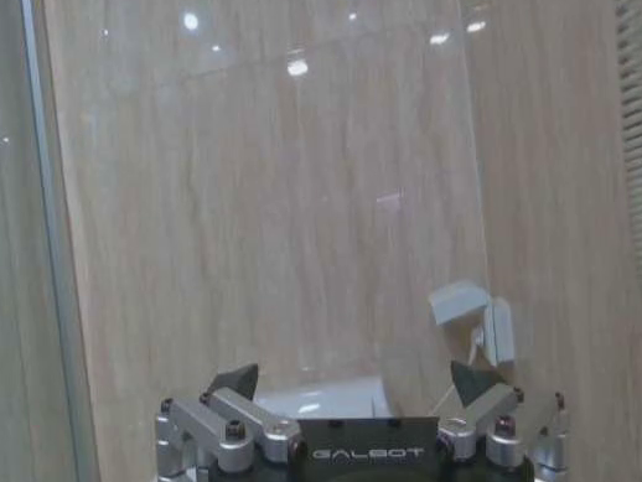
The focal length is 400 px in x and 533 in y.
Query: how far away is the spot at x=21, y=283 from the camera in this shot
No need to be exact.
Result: 107 cm from the camera.
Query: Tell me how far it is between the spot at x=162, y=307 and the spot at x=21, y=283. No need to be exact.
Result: Just about 37 cm.
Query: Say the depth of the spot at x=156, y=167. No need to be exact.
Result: The camera is 105 cm from the spot at x=156, y=167.
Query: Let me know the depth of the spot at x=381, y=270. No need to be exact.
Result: The depth is 97 cm.
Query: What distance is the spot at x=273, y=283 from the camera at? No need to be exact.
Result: 103 cm.
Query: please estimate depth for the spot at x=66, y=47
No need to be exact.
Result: 108 cm.
